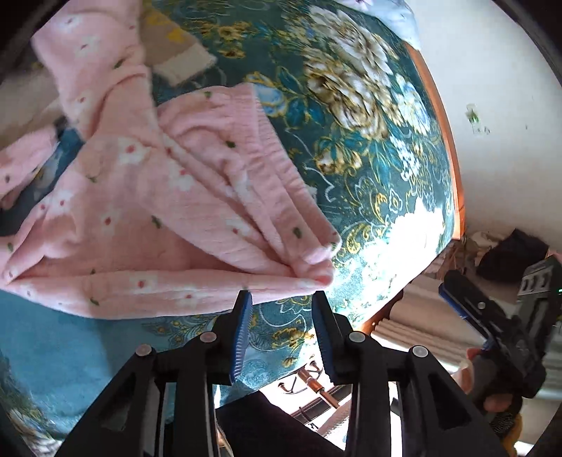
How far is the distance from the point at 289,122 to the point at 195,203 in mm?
207

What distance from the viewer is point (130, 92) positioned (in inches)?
6.58

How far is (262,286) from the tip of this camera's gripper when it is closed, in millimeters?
136

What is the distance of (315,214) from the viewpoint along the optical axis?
31.2 centimetres

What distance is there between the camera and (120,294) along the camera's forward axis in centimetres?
20.2

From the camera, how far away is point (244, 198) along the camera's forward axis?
0.932 ft

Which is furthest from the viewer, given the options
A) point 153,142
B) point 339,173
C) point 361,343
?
point 339,173

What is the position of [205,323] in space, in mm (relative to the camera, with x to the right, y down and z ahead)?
(-112, 124, 293)

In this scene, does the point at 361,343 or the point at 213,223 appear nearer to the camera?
the point at 361,343

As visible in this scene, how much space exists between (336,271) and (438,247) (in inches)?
19.31

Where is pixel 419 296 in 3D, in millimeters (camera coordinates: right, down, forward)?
(808, 323, 1031)

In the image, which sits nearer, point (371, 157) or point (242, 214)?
point (242, 214)

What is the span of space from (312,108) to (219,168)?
21.7cm

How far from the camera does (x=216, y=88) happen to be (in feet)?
0.793

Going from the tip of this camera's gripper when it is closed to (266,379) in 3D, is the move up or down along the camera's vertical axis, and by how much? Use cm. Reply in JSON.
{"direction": "down", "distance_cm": 23.0}

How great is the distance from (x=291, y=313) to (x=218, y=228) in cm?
19.0

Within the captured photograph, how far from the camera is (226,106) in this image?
244mm

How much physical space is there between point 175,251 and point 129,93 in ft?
0.708

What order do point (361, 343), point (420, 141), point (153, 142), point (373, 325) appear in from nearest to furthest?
point (361, 343) → point (153, 142) → point (420, 141) → point (373, 325)

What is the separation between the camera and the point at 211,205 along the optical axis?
0.856ft

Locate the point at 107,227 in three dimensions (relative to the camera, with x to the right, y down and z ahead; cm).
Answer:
(-20.5, -1.6, 19.5)

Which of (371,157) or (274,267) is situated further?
(371,157)

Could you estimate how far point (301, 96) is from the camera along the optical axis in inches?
12.84

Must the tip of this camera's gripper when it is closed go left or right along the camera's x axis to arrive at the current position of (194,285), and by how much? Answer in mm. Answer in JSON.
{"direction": "left", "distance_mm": 101}

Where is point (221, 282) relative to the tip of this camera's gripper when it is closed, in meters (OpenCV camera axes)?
(-0.071, 0.015, 0.118)

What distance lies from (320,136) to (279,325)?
1.112ft

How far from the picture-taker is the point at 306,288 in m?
0.282
